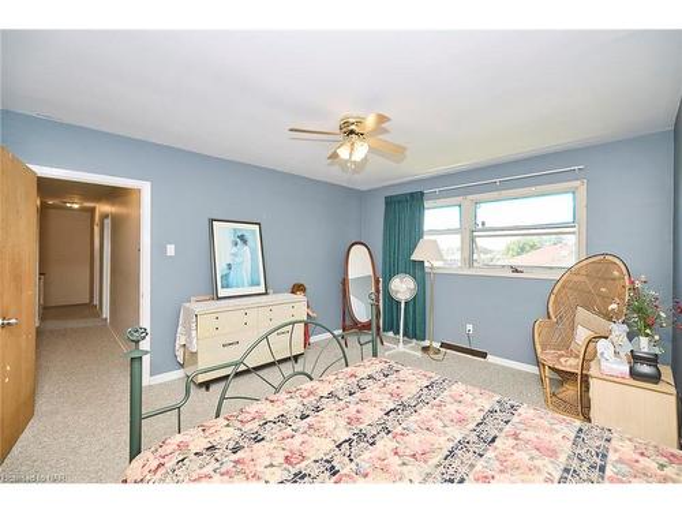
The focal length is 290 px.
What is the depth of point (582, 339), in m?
2.619
